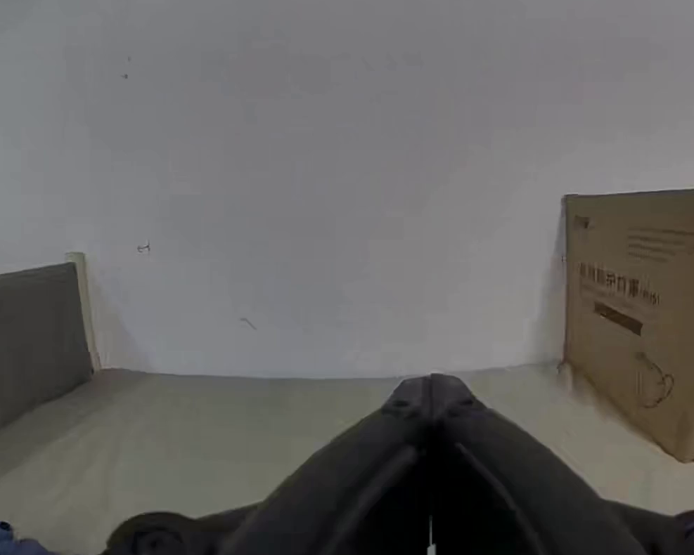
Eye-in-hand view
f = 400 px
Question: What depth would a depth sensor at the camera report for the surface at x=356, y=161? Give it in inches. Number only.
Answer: 41.7

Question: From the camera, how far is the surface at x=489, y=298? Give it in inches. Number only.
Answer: 42.8

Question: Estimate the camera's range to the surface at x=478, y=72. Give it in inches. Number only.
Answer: 38.2

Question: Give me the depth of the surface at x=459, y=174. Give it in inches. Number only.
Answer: 40.7

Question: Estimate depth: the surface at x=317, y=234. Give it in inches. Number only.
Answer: 43.5

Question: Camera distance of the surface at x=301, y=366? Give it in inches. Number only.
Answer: 46.1

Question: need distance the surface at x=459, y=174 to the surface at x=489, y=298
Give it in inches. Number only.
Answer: 14.4

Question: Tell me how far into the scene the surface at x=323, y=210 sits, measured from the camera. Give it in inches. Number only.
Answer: 43.0

